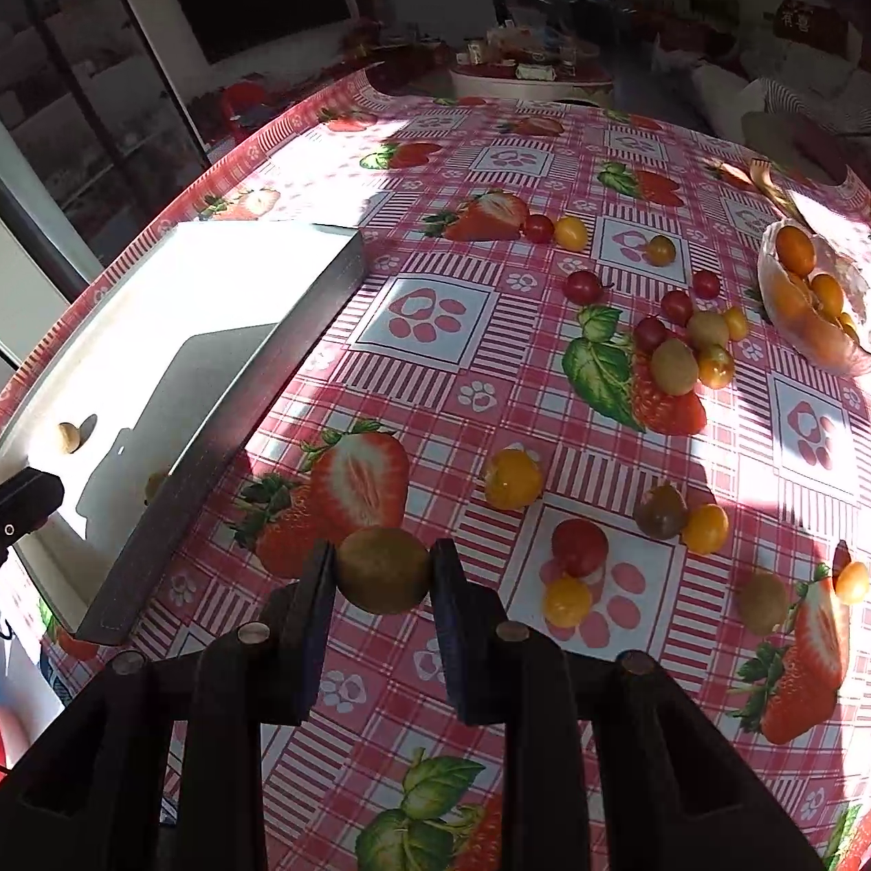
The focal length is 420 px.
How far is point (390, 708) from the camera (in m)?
0.142
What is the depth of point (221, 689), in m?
0.060
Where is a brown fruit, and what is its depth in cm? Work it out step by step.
Pixel: (384, 574)
Edge pixels: (383, 527), (383, 614)
Span in the image = 614 - 527 = 87 px
Physical span ≈ 2.4 cm
Depth = focal length · physical span / span in the image = 420 · 2.4 / 87 = 11.6 cm
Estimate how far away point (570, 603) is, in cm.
13.4
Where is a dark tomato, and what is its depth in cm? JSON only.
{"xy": [674, 304], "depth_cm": 18.6}
